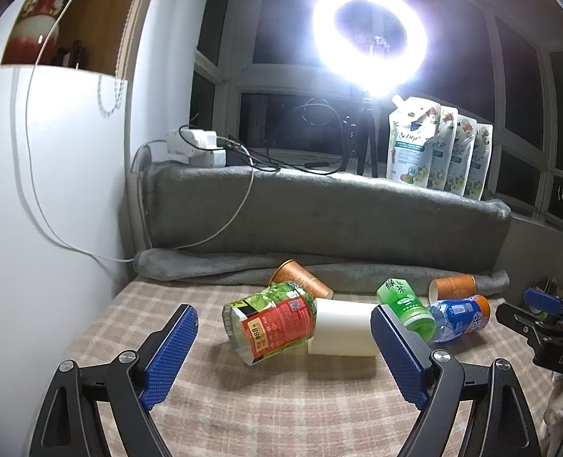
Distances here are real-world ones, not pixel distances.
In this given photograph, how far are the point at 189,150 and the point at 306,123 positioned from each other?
0.852 metres

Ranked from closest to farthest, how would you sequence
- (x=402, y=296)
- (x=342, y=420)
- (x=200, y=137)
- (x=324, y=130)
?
(x=342, y=420)
(x=402, y=296)
(x=200, y=137)
(x=324, y=130)

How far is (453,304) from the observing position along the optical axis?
278mm

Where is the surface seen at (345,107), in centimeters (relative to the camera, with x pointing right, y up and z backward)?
(30.7, 58.4, -103.2)

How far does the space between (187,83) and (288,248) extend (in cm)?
57.4

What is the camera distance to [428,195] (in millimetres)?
395

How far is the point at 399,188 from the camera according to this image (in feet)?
1.308

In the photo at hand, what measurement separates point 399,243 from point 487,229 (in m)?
0.240

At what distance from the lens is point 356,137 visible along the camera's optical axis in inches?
17.79

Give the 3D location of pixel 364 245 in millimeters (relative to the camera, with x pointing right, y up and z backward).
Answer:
(154, -31, -431)

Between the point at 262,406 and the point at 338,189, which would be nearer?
the point at 262,406

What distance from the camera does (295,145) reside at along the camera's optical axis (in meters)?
1.160

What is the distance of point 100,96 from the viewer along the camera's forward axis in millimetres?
281

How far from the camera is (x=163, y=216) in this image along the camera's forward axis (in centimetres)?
42.6

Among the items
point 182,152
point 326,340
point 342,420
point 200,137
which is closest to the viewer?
point 342,420

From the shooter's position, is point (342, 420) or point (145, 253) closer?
point (342, 420)

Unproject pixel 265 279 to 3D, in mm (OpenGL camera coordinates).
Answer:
(-28, -88, -412)

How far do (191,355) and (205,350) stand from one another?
0.019 metres

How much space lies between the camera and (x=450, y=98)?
36.85 inches

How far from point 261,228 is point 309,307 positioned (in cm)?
20.1

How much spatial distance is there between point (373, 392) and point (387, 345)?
20.2cm

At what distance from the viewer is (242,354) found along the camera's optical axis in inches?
10.03

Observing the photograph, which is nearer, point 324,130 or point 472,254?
point 472,254
